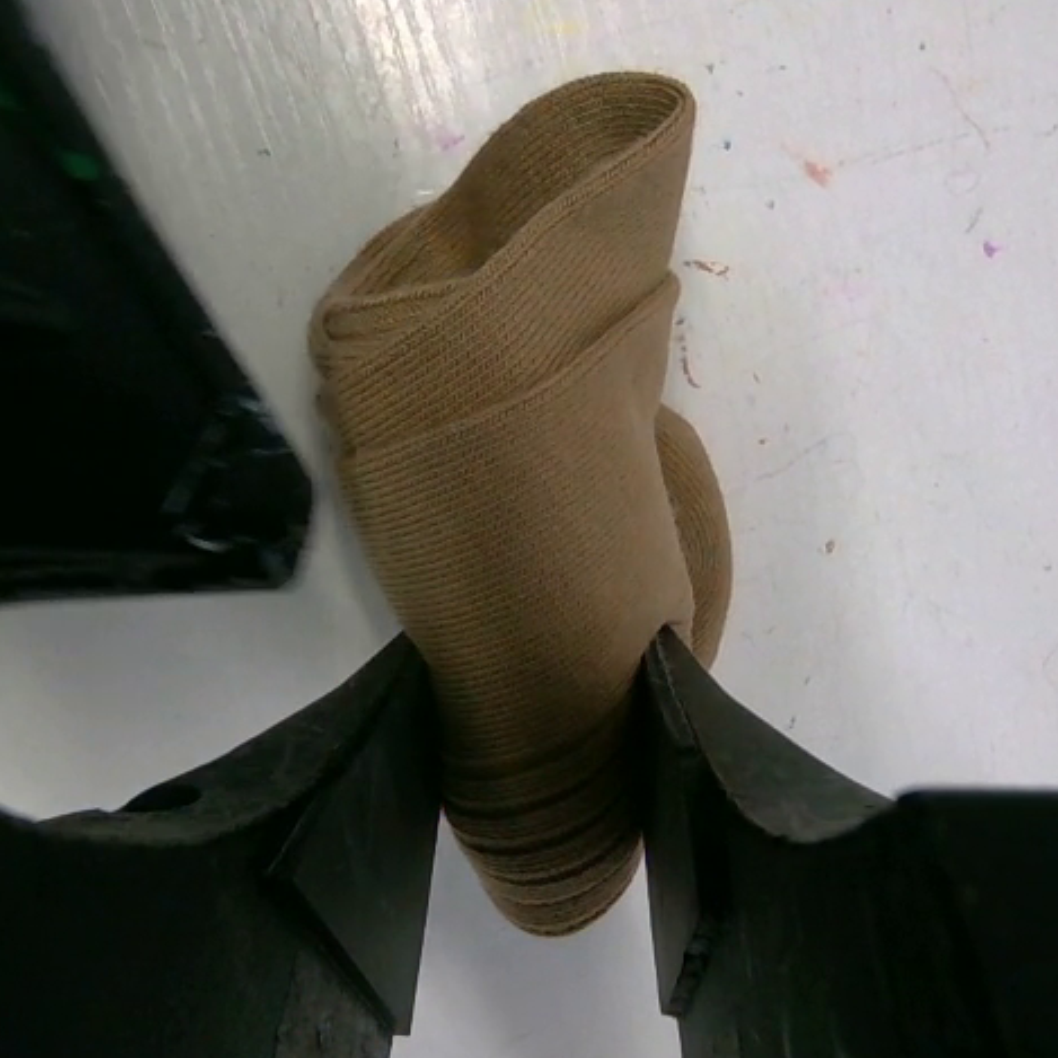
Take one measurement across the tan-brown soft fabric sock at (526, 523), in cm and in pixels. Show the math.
True span ≈ 11.5 cm
Edges: (495, 134), (560, 932)
Span in the image = √((560 − 495)² + (932 − 134)²) = 801 px
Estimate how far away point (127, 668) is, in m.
0.15
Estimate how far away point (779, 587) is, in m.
0.18
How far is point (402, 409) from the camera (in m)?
0.10
